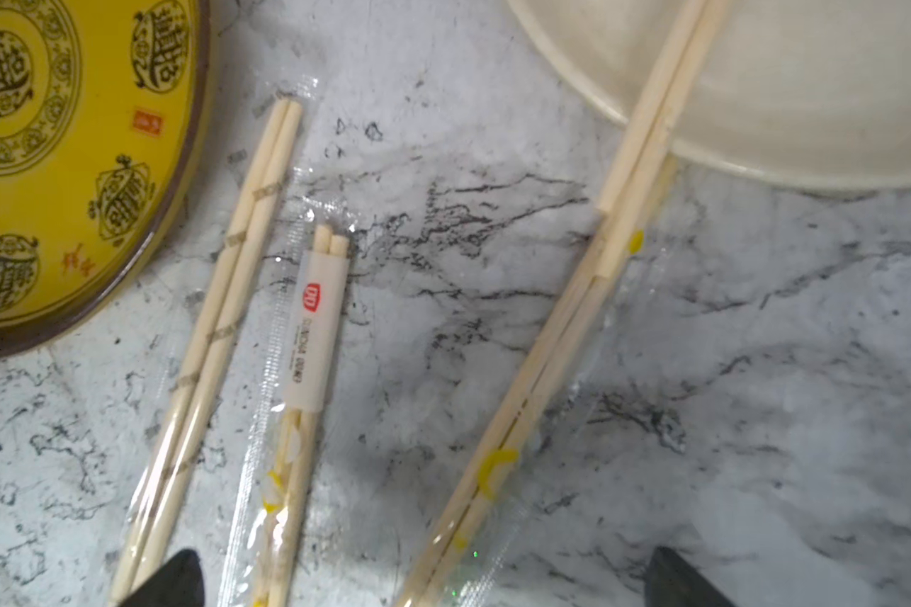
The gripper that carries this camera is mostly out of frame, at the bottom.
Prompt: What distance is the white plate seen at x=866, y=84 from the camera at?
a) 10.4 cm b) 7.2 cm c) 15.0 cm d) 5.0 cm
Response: a

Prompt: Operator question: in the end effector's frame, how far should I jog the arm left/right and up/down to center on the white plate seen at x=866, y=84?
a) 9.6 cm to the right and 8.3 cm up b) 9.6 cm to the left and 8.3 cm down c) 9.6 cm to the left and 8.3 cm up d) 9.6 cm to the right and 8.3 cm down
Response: a

